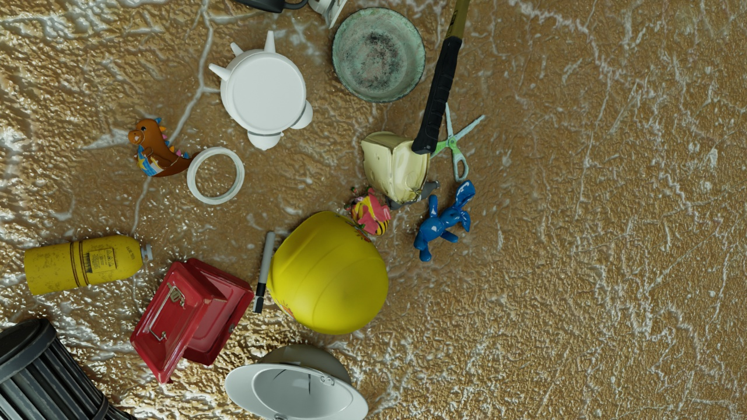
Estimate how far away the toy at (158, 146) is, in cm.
81.9
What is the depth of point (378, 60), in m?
0.874
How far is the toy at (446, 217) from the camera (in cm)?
104.8
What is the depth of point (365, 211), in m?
0.959
